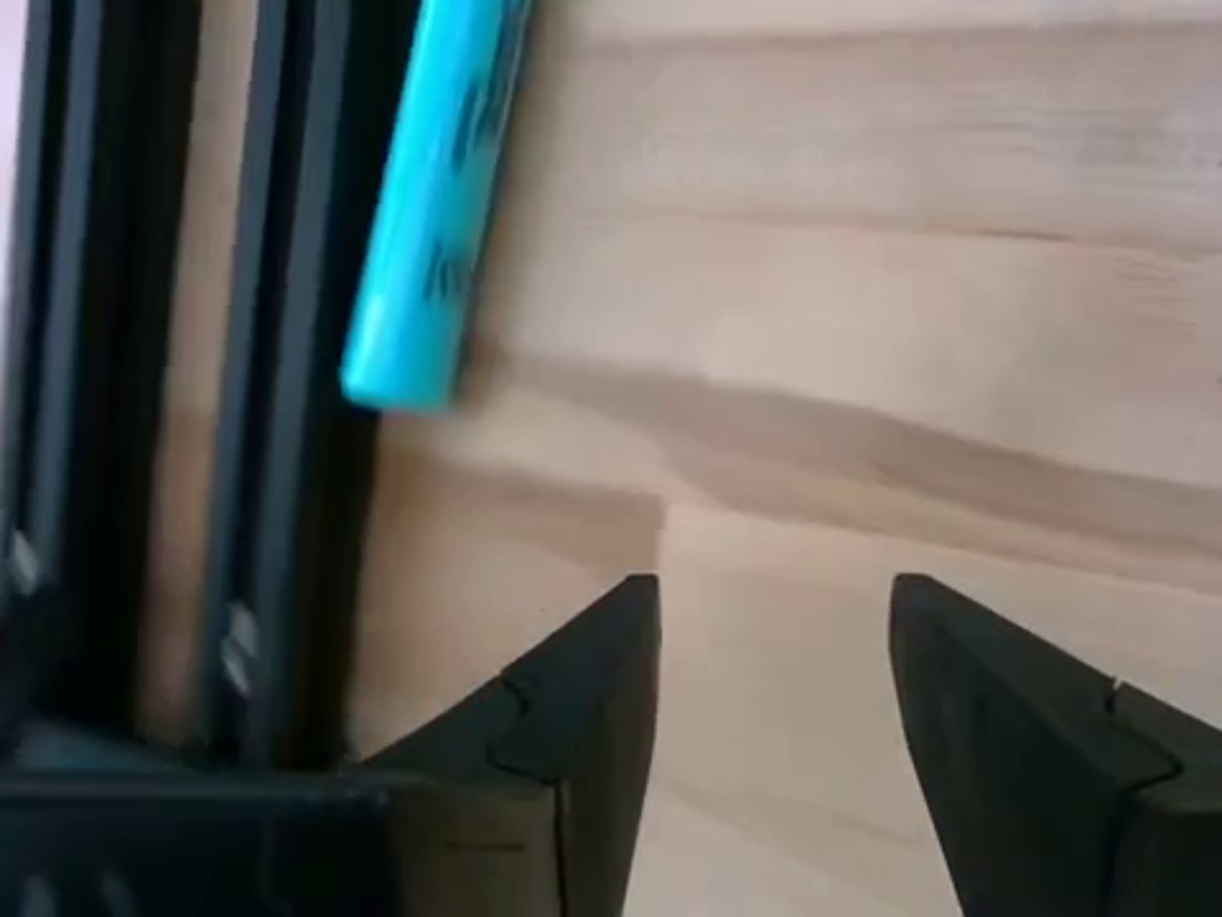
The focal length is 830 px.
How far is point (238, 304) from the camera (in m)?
0.141
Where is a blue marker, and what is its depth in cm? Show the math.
Pixel: (408, 322)
Opposite edges: (383, 189), (487, 212)
Size in the image = sqrt((487 - 383)**2 + (212 - 189)**2) = 107 px
Real size ~ 1.7 cm
Distance from the camera = focal length * real size / size in the image = 830 * 1.7 / 107 = 13.2 cm
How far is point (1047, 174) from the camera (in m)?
0.121
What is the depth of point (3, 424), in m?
0.159
